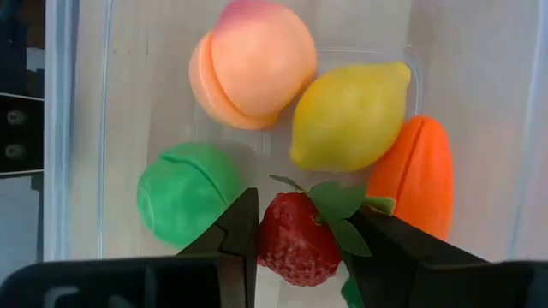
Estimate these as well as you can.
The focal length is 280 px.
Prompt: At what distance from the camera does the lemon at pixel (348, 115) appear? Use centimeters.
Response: 10.1 centimeters

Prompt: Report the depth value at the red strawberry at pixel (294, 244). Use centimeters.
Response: 8.2 centimeters

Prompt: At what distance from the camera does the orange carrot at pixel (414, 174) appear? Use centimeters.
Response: 10.0 centimeters

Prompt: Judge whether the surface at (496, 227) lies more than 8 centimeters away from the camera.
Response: Yes

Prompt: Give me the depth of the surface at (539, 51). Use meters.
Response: 0.128 meters

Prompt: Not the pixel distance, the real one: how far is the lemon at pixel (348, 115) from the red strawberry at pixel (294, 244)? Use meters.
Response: 0.050 meters

